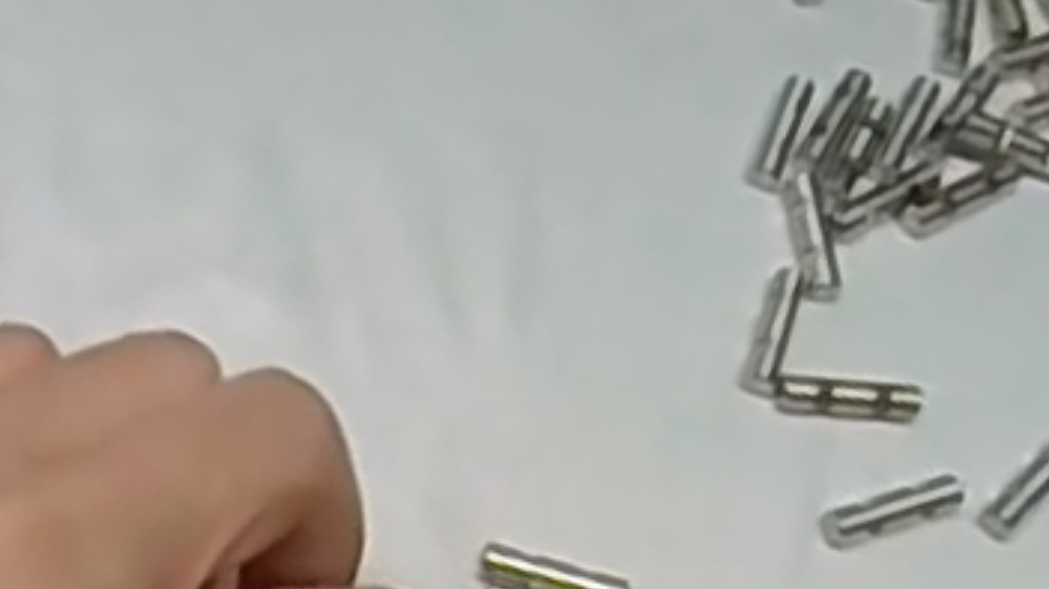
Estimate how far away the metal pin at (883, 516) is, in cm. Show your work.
Opposite edges: (821, 533), (964, 487)
Real size ≈ 2.1 cm
Size in pixels = sqrt((964 - 821)^2 + (533 - 487)^2) = 150 px
Focal length ≈ 1750 px
Depth = focal length * real size / size in pixels = 1750 * 2.1 / 150 = 24.5 cm
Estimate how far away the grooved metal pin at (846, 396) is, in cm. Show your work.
Opposite edges: (770, 392), (923, 405)
Real size ≈ 2.2 cm
Size in pixels = sqrt((923 - 770)^2 + (405 - 392)^2) = 154 px
Depth = focal length * real size / size in pixels = 1750 * 2.2 / 154 = 25.0 cm
